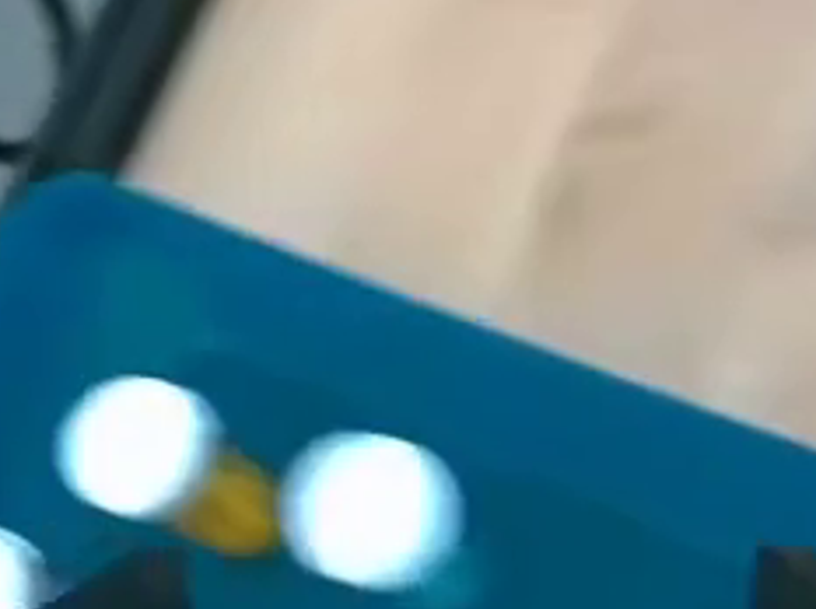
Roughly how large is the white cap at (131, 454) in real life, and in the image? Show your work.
Real span ≈ 2.5 cm
Endpoints: (105, 508), (168, 382)
Span in pixels = √((168 − 105)² + (508 − 382)²) = 141 px
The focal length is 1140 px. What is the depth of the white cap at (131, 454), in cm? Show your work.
Distance from the camera = focal length × real span / span in pixels = 1140 × 2.5 / 141 = 20.2 cm
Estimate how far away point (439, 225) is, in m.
0.276
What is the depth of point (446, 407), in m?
0.256
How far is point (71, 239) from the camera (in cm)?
23.3
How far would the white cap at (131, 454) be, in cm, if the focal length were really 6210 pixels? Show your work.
Distance from the camera = focal length × real span / span in pixels = 6210 × 2.5 / 141 = 110.1 cm
